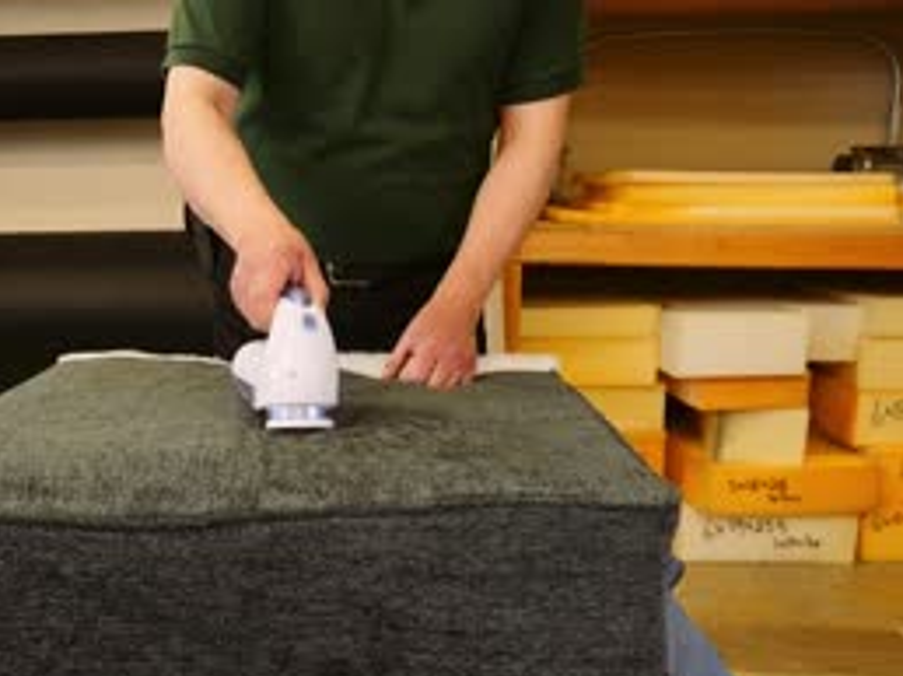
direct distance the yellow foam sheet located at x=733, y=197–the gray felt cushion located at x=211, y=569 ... 1.58 m.
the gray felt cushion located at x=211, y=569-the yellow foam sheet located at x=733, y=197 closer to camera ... The gray felt cushion.
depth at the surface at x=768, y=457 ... 2.53 m.
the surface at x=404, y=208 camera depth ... 1.73 m.
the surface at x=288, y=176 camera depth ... 1.72 m.
